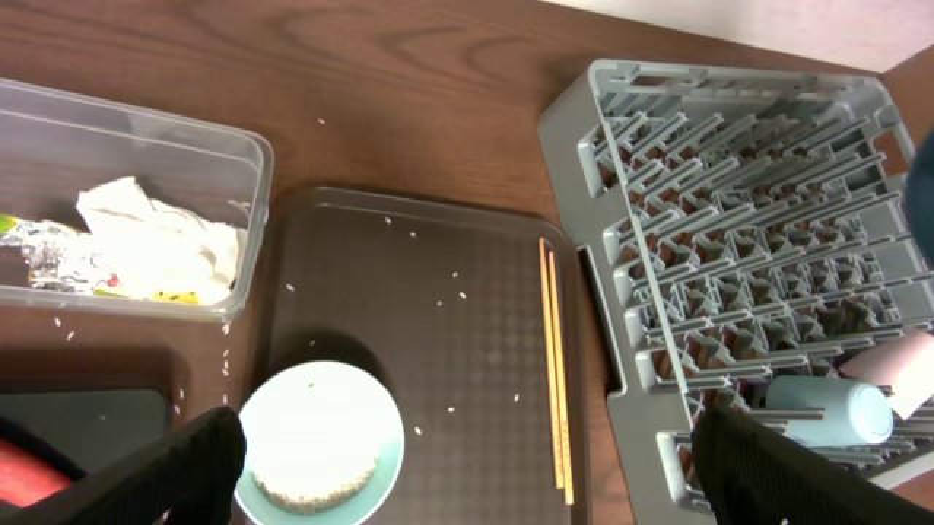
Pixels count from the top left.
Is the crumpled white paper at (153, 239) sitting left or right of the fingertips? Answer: Left.
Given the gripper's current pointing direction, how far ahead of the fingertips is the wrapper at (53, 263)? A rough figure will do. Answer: ~23 centimeters.
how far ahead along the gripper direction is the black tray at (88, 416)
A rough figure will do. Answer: ~18 centimeters.
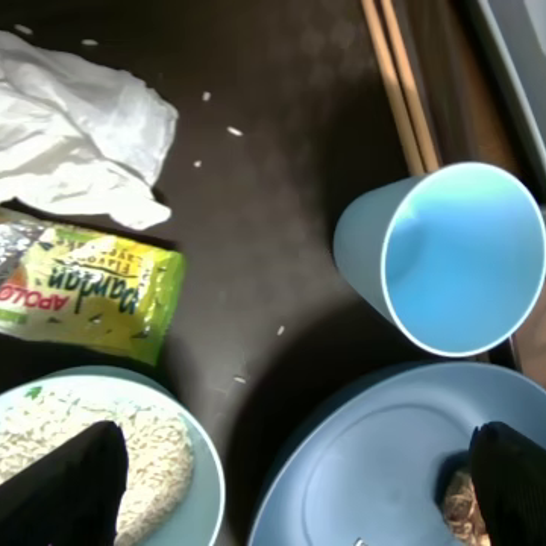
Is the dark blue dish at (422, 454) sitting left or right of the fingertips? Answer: Right.
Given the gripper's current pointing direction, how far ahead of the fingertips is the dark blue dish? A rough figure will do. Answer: ~15 centimeters.
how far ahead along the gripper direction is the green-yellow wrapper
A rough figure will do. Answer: ~12 centimeters.
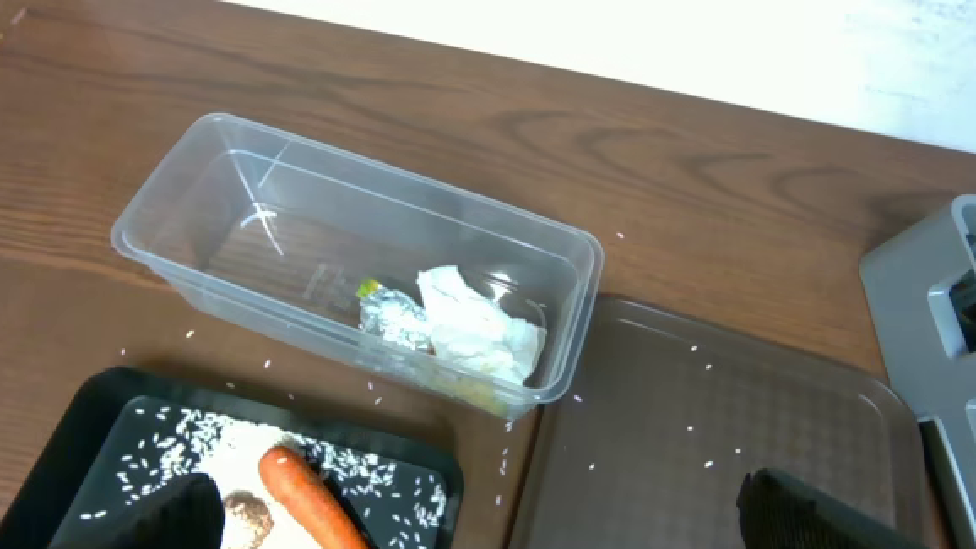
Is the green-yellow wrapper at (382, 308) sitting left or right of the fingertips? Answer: Left.
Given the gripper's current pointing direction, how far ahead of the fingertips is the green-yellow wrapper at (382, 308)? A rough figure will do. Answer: ~31 centimeters.
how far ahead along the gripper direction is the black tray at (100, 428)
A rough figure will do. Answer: ~24 centimeters.
